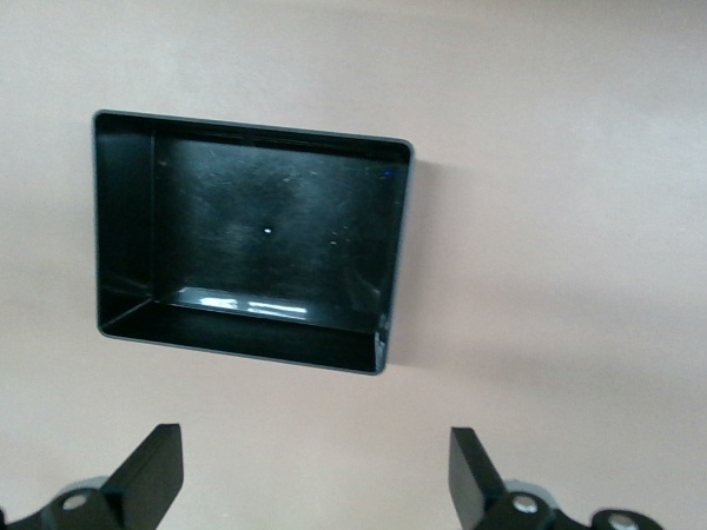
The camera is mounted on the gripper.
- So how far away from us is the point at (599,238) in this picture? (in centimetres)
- 52.3 centimetres
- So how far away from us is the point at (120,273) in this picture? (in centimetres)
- 51.8 centimetres
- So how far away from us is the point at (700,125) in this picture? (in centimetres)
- 49.0 centimetres
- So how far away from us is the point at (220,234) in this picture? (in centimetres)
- 55.4 centimetres
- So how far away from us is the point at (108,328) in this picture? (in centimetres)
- 49.8 centimetres
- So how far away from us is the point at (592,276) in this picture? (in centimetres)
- 53.1 centimetres
